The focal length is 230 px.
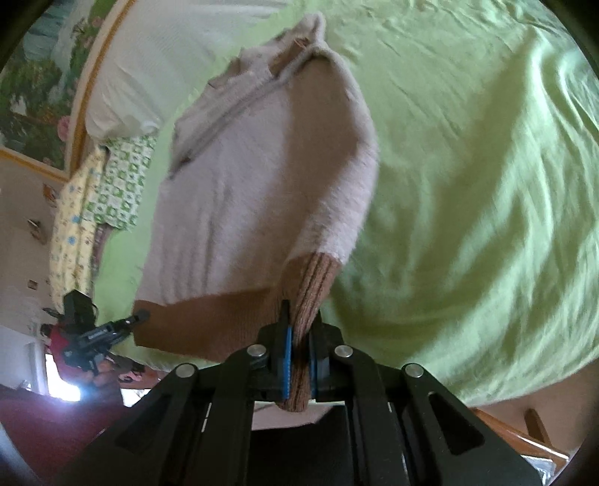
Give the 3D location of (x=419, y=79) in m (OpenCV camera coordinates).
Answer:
(0.098, -0.134, 0.128)

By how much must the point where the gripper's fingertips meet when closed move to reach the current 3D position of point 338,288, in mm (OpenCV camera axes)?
(23, -12, 5)

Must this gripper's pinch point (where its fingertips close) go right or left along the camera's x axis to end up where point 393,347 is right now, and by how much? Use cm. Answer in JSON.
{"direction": "right", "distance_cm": 4.9}

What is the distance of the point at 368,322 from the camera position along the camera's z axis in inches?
4.70

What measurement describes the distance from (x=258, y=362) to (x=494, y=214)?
0.125 m

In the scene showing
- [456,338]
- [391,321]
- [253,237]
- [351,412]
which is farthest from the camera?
[253,237]

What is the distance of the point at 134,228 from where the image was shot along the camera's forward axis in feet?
2.096

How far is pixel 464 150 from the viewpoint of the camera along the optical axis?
0.324ft

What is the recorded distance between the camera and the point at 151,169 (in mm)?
615

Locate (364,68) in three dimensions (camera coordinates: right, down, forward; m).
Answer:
(0.067, -0.179, 0.172)

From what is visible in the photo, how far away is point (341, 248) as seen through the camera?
0.383 ft

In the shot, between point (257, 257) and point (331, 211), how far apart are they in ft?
0.296

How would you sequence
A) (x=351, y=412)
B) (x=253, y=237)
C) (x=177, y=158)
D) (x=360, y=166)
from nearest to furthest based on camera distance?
1. (x=351, y=412)
2. (x=360, y=166)
3. (x=253, y=237)
4. (x=177, y=158)

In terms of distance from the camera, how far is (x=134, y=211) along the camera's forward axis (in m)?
0.630

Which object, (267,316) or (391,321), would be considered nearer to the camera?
(391,321)

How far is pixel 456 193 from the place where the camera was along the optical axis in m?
0.100

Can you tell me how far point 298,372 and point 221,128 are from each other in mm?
358

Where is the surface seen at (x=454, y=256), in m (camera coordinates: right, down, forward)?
(0.078, 0.005, 0.096)

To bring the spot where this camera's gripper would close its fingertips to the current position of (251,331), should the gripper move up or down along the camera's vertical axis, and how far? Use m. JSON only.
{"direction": "down", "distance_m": 0.025}

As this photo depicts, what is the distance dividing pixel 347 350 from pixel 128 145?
2.948ft

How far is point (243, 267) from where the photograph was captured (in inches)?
7.90

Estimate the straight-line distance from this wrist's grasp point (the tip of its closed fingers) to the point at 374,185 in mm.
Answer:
89

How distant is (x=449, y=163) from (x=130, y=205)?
833mm

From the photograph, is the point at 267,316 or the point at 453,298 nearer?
the point at 453,298

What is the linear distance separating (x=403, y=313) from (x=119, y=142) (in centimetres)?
95.0

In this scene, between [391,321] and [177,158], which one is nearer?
[391,321]

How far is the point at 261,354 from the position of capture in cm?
7.8
